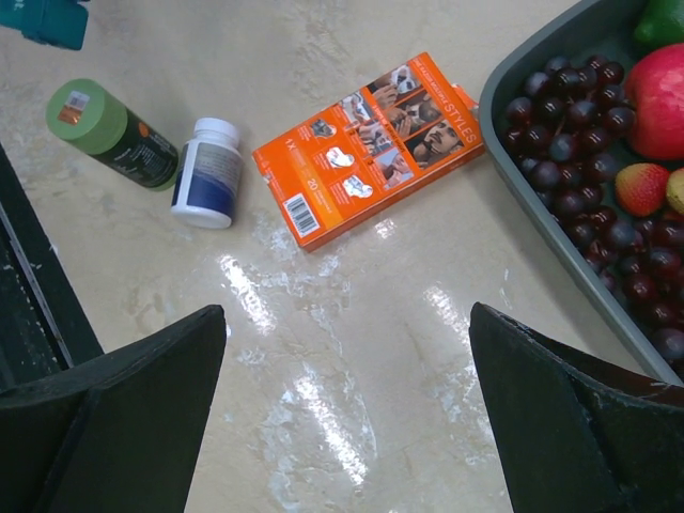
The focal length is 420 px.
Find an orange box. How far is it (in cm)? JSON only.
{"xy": [404, 130], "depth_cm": 34.5}
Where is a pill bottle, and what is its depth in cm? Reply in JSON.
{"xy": [210, 170], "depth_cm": 34.3}
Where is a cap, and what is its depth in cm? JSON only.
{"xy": [221, 127], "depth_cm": 35.7}
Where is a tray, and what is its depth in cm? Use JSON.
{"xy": [592, 27], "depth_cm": 32.0}
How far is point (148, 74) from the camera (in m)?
0.433
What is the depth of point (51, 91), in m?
0.450
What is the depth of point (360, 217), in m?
0.348
